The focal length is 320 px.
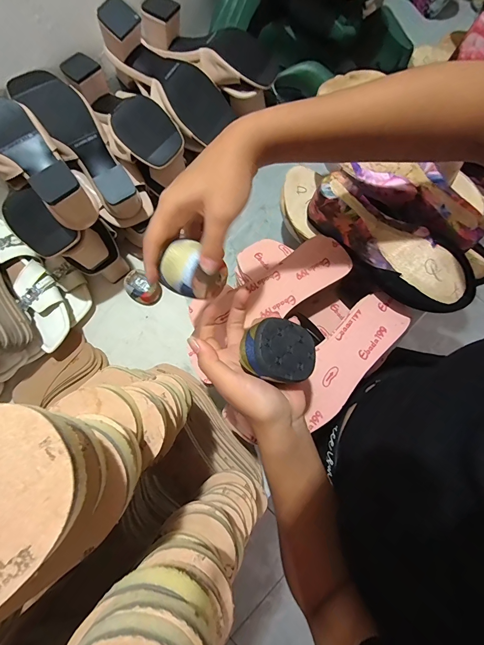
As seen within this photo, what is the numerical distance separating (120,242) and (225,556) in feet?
1.742

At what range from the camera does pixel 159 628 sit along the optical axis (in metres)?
0.104

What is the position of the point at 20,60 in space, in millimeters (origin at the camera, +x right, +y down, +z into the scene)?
(-315, -374, 456)

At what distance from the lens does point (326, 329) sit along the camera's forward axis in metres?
0.448

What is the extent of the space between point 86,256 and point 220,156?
34.5 centimetres

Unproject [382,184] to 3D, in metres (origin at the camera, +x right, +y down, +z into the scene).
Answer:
(0.167, -0.165, 0.382)

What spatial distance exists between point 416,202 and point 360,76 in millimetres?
192

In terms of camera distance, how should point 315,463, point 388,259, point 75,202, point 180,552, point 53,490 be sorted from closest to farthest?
point 53,490 → point 180,552 → point 315,463 → point 388,259 → point 75,202

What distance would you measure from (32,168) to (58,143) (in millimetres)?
74

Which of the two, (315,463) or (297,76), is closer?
(315,463)

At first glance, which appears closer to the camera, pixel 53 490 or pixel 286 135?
pixel 53 490

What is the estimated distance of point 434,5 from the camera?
66.6 cm

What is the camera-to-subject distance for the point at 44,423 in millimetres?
97

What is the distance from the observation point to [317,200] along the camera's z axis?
0.404 m

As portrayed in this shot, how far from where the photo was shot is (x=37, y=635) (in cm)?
21.9

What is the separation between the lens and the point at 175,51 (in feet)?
1.722

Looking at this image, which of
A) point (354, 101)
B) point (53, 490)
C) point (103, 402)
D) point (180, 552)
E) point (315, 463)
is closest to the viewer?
point (53, 490)

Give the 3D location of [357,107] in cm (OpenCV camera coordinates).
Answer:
(8.2, -15.3, 22.8)

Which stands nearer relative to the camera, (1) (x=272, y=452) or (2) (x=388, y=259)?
(1) (x=272, y=452)

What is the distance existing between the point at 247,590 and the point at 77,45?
1.641 metres

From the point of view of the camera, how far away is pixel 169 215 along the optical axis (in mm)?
259

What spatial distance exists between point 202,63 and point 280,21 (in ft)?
0.665

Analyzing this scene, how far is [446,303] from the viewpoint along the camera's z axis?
35.3 cm
